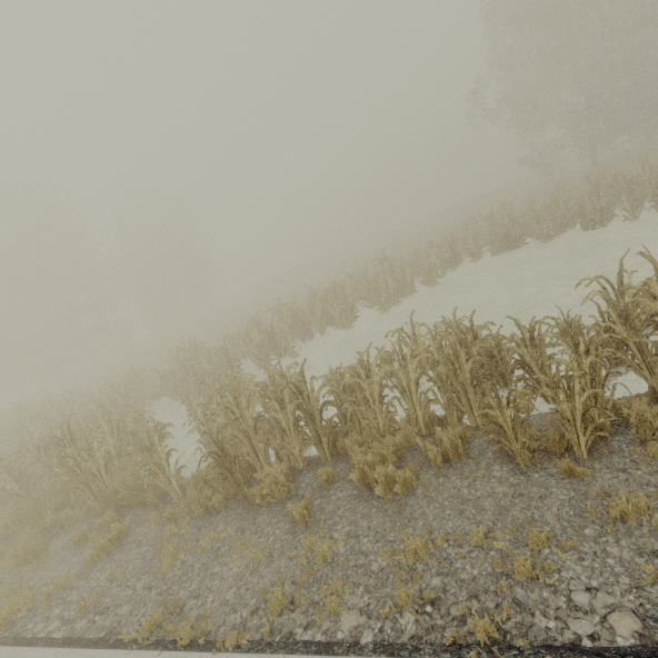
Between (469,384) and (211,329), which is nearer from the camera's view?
(469,384)

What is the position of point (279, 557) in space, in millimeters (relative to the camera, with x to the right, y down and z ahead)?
(-644, 3011, 4783)

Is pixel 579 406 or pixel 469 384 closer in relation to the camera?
pixel 579 406

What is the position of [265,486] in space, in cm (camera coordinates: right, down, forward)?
(-98, 243, 559)

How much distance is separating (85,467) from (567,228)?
1892cm

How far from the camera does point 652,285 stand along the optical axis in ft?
14.1

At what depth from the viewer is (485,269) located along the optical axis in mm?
16593

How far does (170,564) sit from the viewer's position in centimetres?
550

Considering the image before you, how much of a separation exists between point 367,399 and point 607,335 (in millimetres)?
3710

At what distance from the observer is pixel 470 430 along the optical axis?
5.51 m

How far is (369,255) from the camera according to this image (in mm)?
33756

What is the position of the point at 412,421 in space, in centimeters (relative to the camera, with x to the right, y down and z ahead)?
(145, 159, 610)

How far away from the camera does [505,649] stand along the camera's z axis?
285 centimetres

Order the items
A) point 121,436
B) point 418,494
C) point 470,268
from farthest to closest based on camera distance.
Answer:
point 470,268
point 121,436
point 418,494

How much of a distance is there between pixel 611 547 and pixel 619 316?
3399mm

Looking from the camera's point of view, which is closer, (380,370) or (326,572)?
(326,572)

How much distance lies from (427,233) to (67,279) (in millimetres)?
32548

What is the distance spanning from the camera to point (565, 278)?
39.2ft

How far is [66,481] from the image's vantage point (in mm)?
8987

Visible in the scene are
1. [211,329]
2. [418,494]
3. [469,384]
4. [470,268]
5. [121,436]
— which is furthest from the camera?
[211,329]
